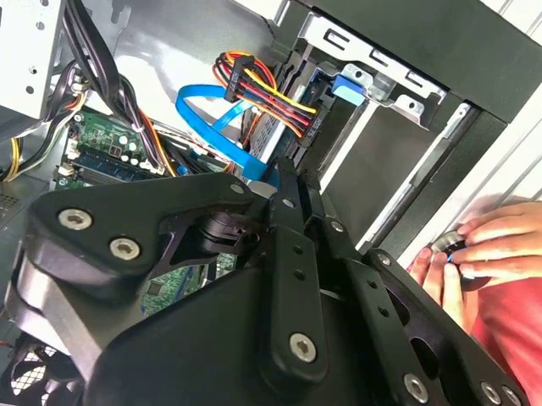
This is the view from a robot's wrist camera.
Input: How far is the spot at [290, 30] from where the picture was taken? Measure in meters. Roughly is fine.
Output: Looks like 0.15 meters.
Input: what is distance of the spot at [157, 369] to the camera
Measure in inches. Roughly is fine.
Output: 2 inches, roughly.
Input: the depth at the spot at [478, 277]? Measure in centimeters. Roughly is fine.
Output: The depth is 40 centimeters.
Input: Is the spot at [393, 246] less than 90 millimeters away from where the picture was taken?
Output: No.
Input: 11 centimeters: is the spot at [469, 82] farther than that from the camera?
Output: Yes.
